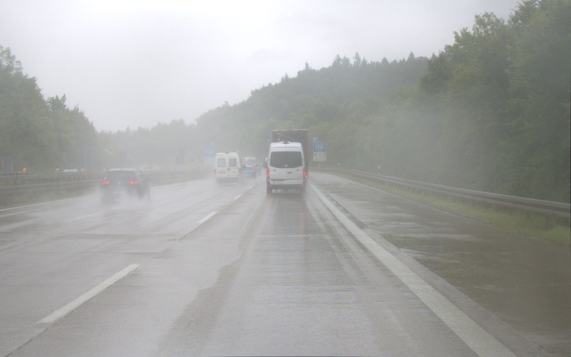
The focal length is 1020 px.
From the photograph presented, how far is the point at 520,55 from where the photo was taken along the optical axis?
142 ft

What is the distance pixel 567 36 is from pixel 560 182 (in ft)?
17.0

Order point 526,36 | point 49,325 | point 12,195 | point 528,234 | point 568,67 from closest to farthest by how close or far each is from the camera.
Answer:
point 49,325 < point 528,234 < point 568,67 < point 12,195 < point 526,36

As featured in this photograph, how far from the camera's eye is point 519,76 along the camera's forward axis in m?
45.7

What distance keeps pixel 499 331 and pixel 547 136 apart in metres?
34.2

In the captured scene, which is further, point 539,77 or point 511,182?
point 511,182

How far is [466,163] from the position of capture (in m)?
54.1

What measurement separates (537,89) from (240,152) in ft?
109

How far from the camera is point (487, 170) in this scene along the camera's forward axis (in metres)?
50.1

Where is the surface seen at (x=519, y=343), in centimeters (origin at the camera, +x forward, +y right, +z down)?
(869, 201, 143)

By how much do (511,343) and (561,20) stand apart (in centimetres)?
3040

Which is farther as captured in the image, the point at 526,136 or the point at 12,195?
the point at 526,136

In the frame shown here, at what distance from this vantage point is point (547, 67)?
36.6 m

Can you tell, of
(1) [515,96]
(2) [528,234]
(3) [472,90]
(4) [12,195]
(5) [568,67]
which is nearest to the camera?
(2) [528,234]

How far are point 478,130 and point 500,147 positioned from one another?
226 centimetres

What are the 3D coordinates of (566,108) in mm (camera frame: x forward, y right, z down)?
(38173, 10609, -2471)

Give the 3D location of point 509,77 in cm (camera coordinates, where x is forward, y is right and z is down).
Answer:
(4624, 1026, -441)

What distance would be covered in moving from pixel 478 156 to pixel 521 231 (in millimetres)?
29986

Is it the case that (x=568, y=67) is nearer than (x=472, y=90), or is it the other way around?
(x=568, y=67)

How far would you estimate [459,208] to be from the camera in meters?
33.8

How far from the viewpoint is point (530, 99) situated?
42852 millimetres

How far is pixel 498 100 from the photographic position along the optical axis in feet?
163

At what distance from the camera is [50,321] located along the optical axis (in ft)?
32.7
